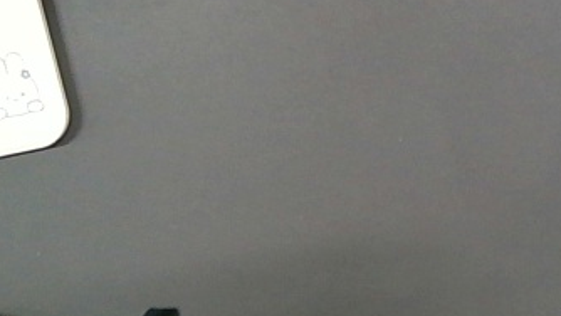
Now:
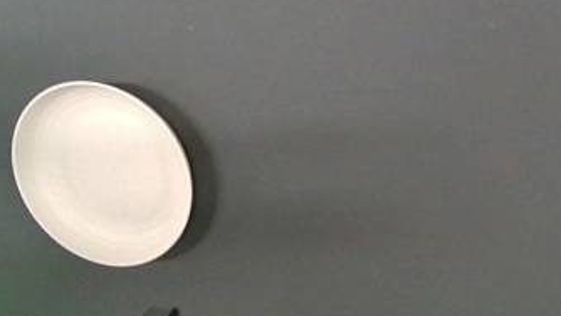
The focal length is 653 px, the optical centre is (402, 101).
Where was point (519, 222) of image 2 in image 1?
out of view
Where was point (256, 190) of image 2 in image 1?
out of view
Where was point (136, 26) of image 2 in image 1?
out of view
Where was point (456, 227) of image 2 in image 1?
out of view
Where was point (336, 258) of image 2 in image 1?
out of view
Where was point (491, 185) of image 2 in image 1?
out of view
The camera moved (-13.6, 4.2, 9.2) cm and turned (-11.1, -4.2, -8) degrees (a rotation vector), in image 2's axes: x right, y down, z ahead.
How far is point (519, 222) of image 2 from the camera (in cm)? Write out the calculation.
Same point in image 1: out of view, so can't triangulate
Depth ≈ 60.8 cm
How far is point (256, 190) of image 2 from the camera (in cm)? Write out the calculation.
Same point in image 1: out of view, so can't triangulate
Depth ≈ 64.7 cm
